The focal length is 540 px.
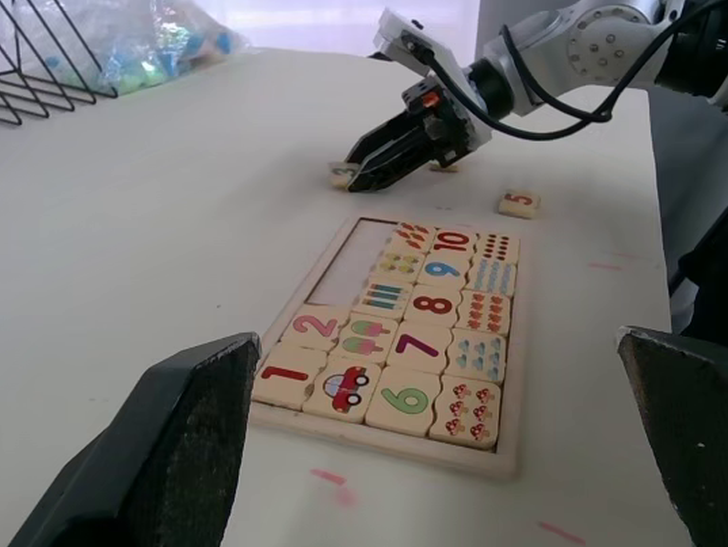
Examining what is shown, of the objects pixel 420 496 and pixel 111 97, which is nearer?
pixel 420 496

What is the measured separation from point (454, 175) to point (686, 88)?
180mm

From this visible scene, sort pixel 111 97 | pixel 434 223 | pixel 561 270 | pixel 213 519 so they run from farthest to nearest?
pixel 111 97
pixel 434 223
pixel 561 270
pixel 213 519

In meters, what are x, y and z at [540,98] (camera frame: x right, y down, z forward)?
(0.132, -0.131, 0.397)

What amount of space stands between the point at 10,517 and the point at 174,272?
6.37 inches

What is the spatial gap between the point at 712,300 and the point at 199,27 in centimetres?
85.6

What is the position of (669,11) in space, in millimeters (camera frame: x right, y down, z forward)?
(199, -171, 340)

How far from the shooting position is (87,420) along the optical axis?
9.00 inches

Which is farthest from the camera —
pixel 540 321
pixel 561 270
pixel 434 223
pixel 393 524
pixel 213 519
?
pixel 434 223

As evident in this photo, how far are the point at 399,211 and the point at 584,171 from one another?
7.42 inches

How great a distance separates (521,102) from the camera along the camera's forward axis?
0.403 meters

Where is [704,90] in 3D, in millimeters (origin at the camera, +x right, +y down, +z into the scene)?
(231, -124, 351)

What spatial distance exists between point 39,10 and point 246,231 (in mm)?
476

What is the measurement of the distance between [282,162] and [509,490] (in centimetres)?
34.8

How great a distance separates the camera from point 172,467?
0.210ft

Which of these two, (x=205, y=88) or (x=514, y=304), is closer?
(x=514, y=304)

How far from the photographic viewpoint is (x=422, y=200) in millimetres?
414

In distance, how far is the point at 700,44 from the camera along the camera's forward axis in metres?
0.335

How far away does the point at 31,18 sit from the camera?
63.6 cm

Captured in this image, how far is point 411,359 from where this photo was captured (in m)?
0.256

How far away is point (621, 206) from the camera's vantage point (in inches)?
16.09

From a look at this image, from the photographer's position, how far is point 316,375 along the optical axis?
0.805 ft

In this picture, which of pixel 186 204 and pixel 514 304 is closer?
pixel 514 304
